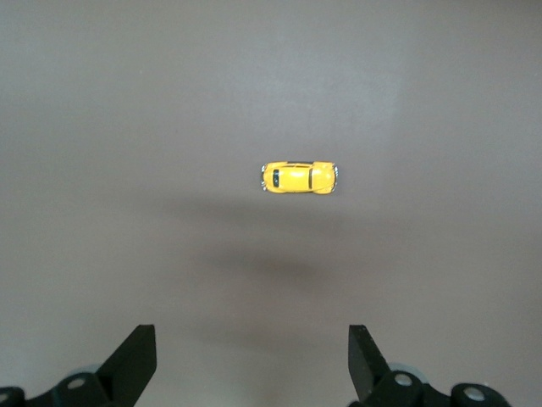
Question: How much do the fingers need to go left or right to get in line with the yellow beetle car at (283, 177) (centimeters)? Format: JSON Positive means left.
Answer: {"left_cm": -2.3}

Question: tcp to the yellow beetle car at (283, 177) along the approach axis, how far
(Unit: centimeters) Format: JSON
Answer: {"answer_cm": 28.6}

